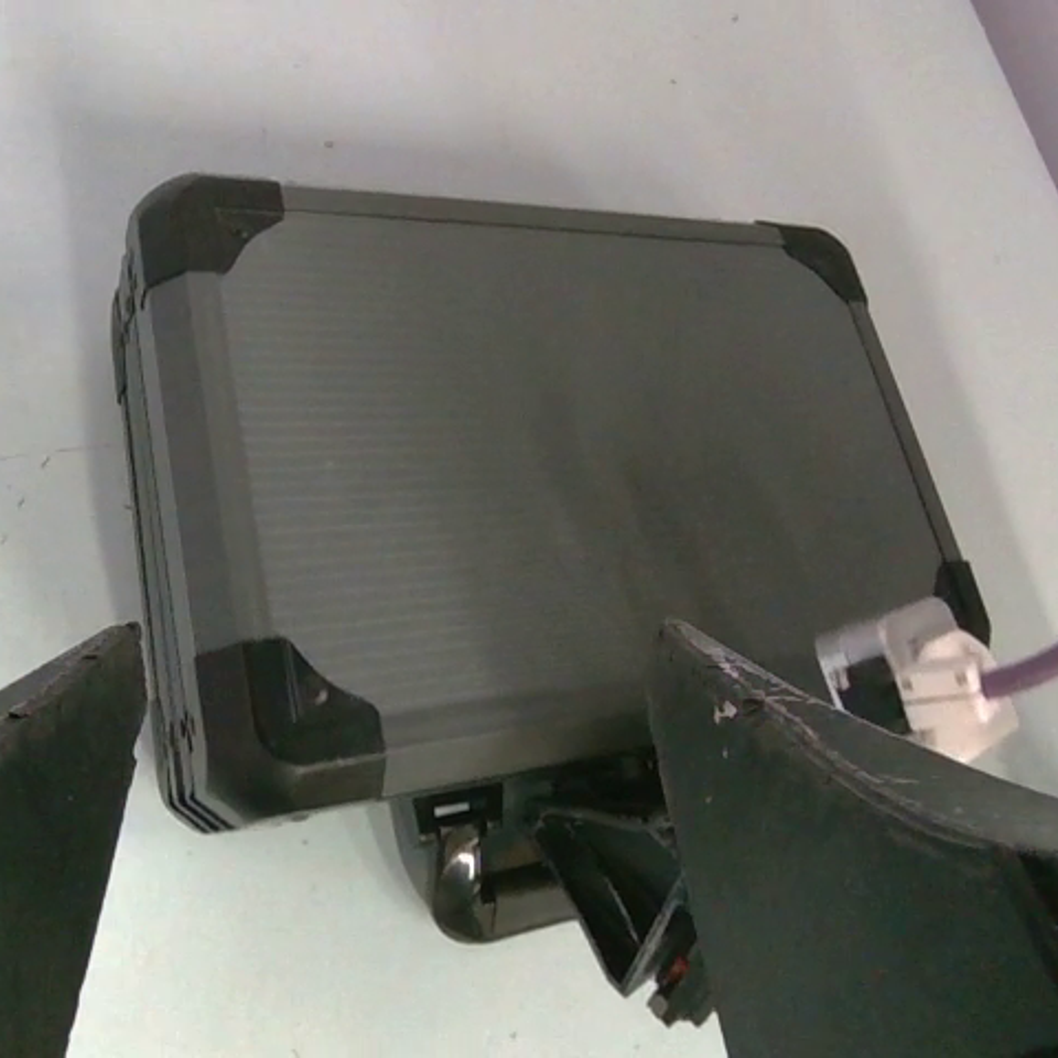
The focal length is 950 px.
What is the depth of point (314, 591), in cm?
27.9
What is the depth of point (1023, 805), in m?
0.078
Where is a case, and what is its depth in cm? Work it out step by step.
Position in the image: (521, 430)
Opposite edges: (521, 206), (579, 761)
Size in the image = √((579 − 521)² + (761 − 206)²) = 558 px
Real size ≈ 20.4 cm
Depth = focal length × real size ÷ size in the image = 950 × 20.4 ÷ 558 = 34.7 cm
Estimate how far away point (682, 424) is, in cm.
35.4
